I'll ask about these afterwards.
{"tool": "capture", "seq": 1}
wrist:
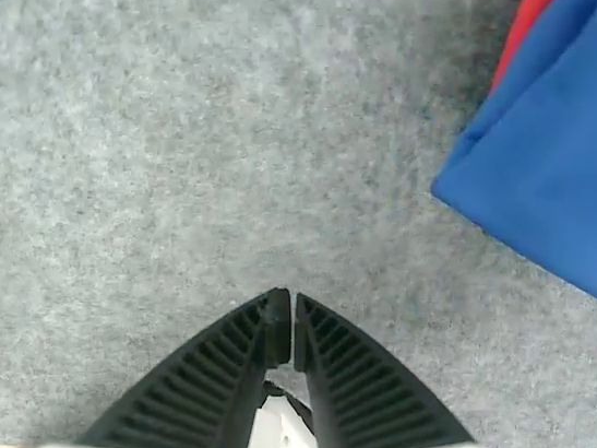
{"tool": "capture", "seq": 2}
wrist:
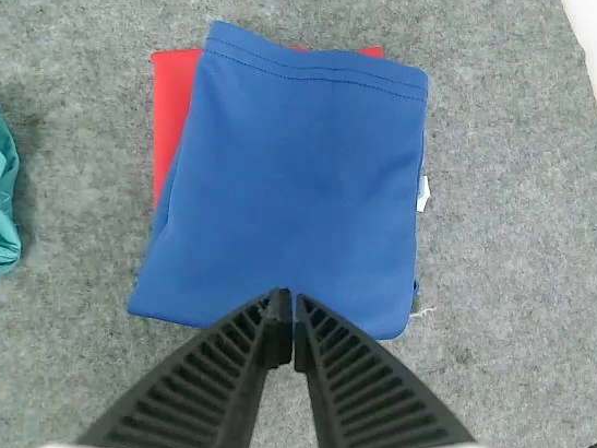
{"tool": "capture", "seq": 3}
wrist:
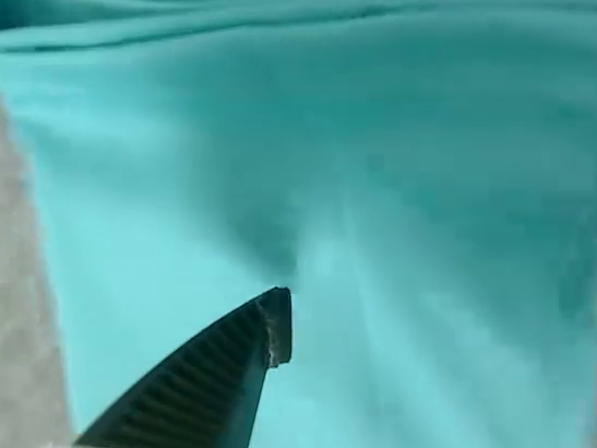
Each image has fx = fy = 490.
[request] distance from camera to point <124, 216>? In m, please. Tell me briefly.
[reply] Looks like 0.142 metres.
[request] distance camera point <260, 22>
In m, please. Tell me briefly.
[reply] Approximately 0.120 metres.
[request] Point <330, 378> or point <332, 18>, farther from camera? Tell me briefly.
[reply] Farther: point <330, 378>
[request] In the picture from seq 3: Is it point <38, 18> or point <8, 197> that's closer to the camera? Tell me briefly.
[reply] Point <38, 18> is nearer the lens.
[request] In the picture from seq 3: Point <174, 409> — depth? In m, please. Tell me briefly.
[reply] About 0.089 metres from the camera.
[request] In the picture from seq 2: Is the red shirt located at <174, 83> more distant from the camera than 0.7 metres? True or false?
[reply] false
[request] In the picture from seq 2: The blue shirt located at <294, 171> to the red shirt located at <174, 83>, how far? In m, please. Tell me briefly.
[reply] It comes to 0.095 metres.
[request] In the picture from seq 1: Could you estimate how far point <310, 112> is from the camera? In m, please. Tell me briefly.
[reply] It's 0.209 metres away.
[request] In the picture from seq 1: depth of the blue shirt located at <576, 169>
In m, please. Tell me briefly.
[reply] Looks like 0.155 metres.
